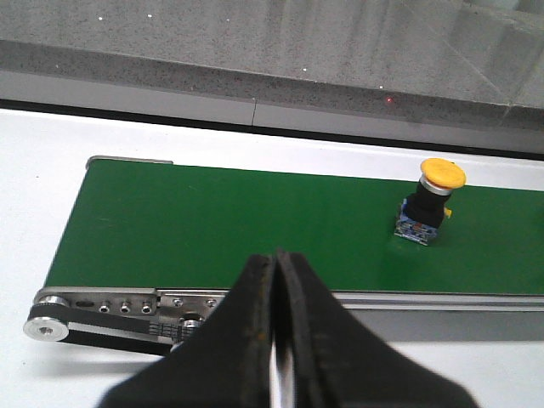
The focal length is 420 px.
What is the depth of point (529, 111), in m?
0.630
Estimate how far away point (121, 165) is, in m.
0.402
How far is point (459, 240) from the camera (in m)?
0.400
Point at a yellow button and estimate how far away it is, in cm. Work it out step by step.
Location: (440, 172)
Edge pixels: (423, 163), (464, 184)
Size in the image = √((464 − 423)² + (184 − 163)²) = 46 px
Real size ≈ 3.8 cm
Distance from the camera = focal length × real size / size in the image = 420 × 3.8 / 46 = 34.7 cm
